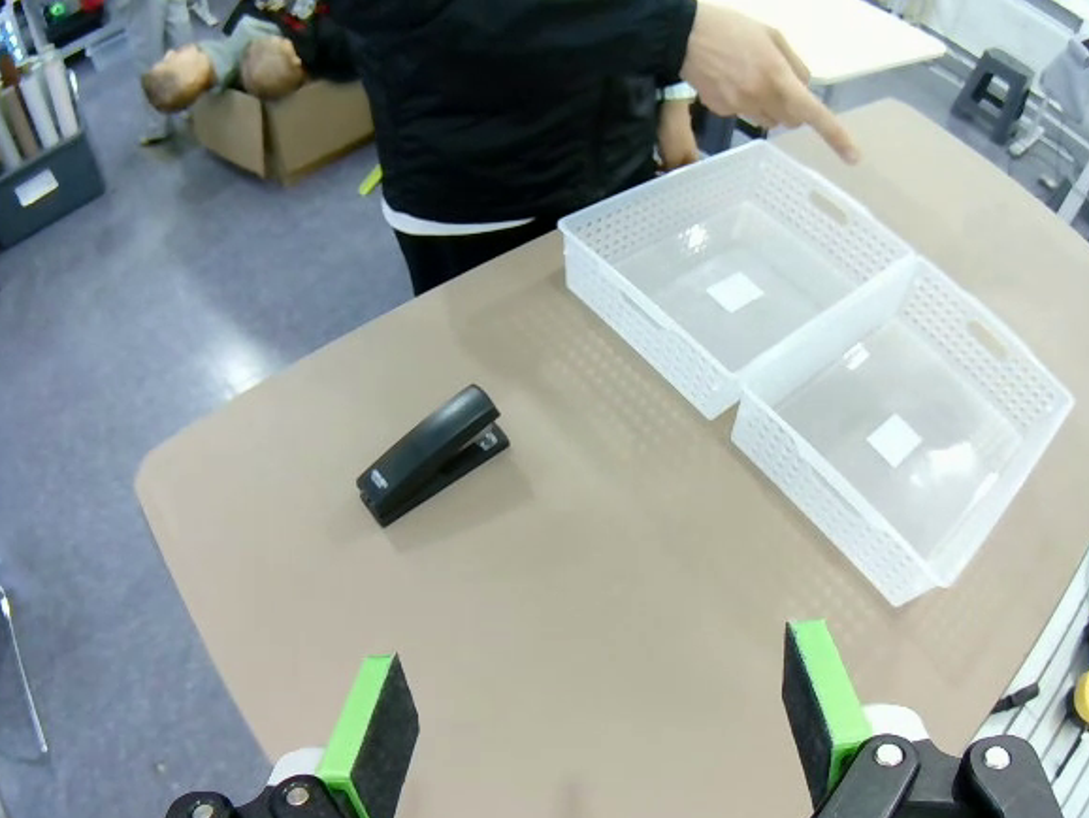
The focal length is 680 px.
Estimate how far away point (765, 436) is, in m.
0.501
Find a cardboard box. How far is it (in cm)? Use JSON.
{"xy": [296, 134], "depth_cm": 197.6}
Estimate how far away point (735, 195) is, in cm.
69.3
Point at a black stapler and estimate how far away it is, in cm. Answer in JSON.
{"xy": [458, 436], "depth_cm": 47.8}
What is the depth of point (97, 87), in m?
2.694
